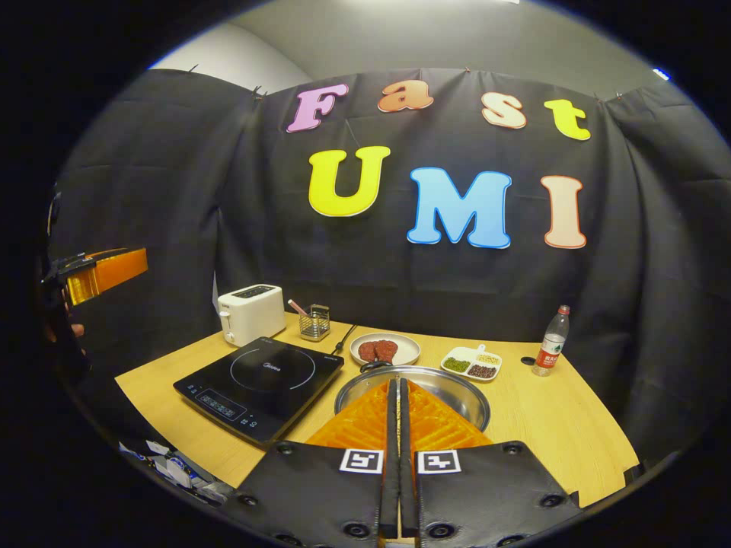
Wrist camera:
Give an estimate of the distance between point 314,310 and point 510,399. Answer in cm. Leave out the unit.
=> 65.1
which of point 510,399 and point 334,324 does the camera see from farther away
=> point 334,324
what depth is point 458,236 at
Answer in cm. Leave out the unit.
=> 76.5
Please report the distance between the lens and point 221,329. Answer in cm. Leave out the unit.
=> 106.0
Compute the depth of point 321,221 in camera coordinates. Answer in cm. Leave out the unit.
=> 92.9
